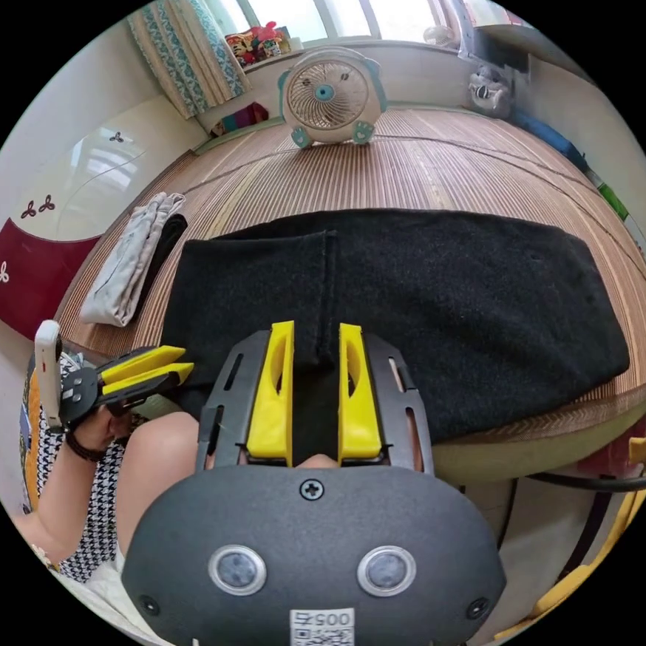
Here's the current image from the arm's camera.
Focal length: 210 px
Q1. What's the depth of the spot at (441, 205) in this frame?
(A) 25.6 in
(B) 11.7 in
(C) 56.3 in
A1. B

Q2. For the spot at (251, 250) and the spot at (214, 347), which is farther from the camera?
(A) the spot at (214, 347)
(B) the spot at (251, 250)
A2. B

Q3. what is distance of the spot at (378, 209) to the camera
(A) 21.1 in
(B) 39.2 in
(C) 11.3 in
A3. C

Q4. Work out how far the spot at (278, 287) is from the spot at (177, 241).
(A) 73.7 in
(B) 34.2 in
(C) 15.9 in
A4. C

